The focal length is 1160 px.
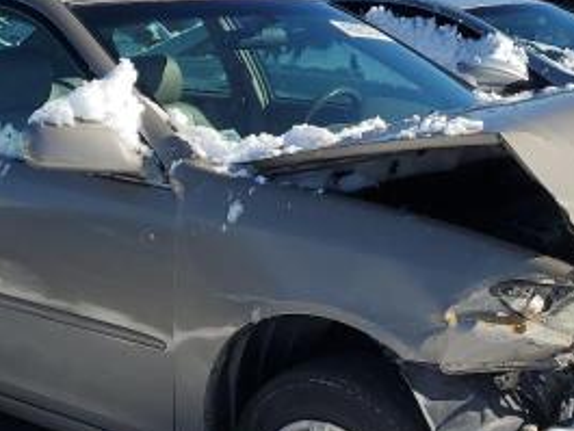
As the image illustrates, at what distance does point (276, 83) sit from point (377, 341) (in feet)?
4.34

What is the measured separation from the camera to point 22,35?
3.85 metres

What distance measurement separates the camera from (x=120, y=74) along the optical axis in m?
3.43

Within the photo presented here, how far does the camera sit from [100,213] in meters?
3.39

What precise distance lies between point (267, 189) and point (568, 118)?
81 centimetres

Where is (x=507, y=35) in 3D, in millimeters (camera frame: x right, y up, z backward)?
(1347, 1093, -7179)

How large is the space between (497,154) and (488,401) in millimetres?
613

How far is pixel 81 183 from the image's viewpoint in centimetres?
347

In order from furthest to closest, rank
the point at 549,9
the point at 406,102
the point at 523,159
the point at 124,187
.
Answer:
the point at 549,9
the point at 406,102
the point at 124,187
the point at 523,159

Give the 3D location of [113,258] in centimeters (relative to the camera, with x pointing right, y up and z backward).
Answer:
(-50, -13, -335)

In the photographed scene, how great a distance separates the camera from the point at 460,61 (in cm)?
633

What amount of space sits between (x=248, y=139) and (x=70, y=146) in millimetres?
536

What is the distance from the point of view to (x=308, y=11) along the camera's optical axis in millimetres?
4437

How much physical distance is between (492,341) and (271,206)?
725mm

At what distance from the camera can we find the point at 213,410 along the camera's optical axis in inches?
127

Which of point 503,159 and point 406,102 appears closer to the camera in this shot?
point 503,159

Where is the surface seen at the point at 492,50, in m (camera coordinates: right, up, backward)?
(1.15, 0.92, -6.58)

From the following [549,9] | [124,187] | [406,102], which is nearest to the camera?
[124,187]

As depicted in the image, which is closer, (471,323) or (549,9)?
(471,323)

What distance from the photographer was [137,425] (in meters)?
3.41

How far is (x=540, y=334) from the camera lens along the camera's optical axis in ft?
8.86

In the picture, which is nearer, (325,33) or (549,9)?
(325,33)

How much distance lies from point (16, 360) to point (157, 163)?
0.87m
